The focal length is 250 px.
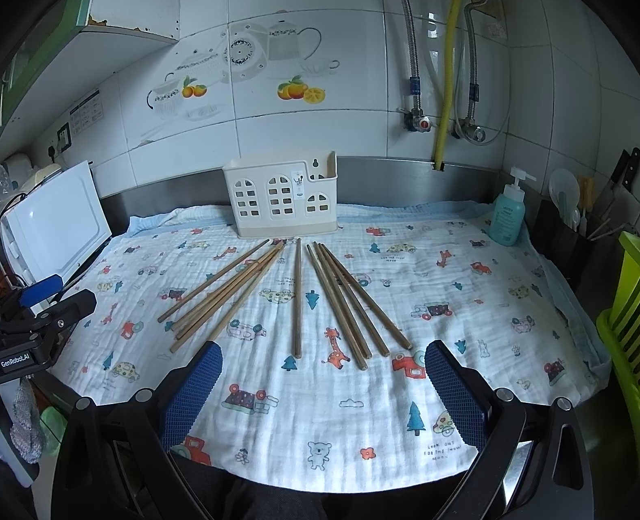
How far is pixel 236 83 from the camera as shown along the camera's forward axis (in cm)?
42.3

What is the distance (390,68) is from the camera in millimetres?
401

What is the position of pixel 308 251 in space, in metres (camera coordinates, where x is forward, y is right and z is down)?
(0.417, -0.020, -0.015)

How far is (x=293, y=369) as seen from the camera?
0.240m

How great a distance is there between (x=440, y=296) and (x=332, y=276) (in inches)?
6.15

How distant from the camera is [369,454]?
0.528 feet

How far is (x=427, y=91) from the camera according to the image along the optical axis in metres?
0.423

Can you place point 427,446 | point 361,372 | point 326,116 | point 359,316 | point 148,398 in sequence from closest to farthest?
1. point 148,398
2. point 427,446
3. point 361,372
4. point 359,316
5. point 326,116

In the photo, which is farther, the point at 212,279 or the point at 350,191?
the point at 350,191

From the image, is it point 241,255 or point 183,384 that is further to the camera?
point 241,255

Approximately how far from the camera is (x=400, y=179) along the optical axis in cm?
52.4

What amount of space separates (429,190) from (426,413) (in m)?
0.491

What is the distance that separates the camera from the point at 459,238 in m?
0.432

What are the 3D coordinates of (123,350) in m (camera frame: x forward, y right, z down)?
(0.247, -0.268, 0.119)

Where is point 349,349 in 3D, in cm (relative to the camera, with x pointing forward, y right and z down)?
(25.8, 3.2, 9.7)

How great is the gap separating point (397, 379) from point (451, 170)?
491 mm

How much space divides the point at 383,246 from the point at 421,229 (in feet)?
0.361

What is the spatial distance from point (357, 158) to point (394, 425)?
0.495 metres

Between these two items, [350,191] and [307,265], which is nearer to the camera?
[307,265]

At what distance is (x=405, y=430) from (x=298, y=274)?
250 millimetres

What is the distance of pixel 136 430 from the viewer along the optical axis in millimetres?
44

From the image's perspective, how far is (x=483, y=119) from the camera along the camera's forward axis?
436 millimetres

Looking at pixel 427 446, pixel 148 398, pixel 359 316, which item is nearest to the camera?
pixel 148 398
